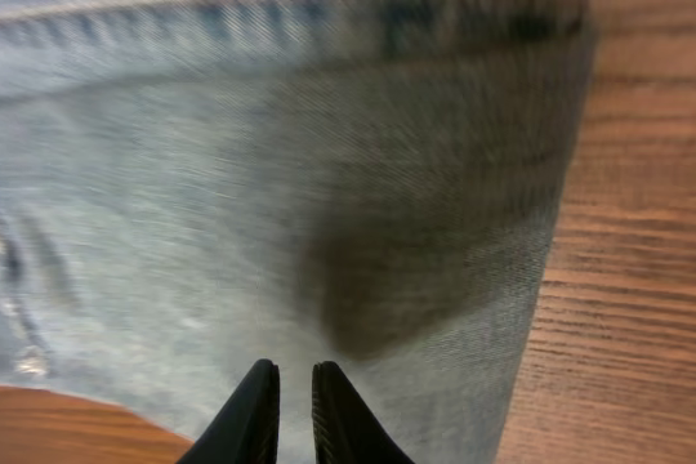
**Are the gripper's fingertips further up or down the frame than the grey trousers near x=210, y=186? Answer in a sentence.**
The gripper's fingertips are further down in the frame.

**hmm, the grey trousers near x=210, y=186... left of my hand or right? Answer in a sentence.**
The side of the gripper that the grey trousers is on is the left.

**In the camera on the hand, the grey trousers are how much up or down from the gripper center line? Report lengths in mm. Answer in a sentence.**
In the gripper's frame, the grey trousers sits relative to its pointing line, up or down, at 27 mm up.

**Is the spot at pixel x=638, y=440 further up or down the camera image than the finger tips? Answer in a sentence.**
The spot at pixel x=638, y=440 is further down in the camera image.

